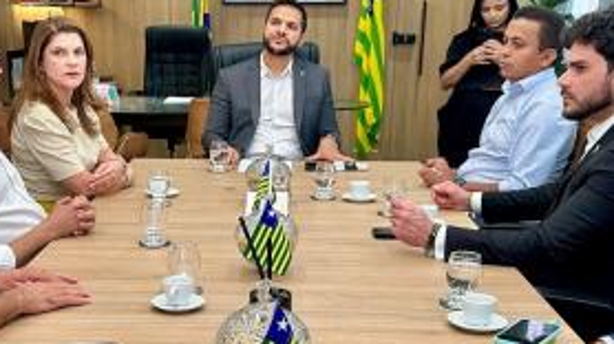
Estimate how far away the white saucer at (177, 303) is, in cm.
198.1
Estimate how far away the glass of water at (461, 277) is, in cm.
200.8
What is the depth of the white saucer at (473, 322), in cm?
185.2
